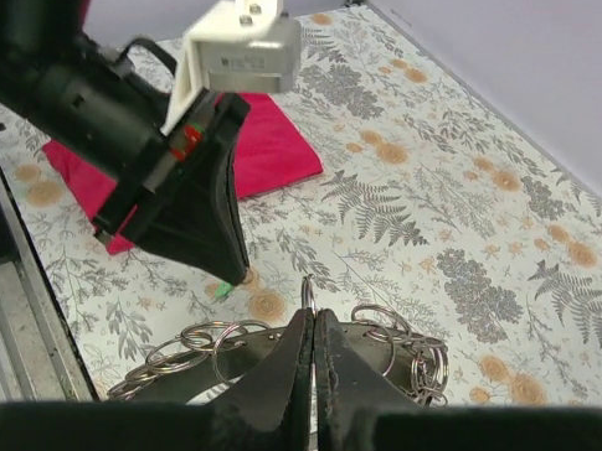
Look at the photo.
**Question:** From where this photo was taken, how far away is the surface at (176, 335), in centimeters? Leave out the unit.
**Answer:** 47.9

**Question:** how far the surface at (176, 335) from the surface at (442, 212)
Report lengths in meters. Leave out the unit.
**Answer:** 0.371

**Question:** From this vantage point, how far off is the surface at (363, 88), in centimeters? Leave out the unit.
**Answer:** 79.5

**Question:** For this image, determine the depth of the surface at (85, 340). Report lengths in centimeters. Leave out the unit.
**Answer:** 46.3

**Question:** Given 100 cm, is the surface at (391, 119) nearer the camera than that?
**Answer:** yes

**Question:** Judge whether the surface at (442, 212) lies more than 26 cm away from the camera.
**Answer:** yes

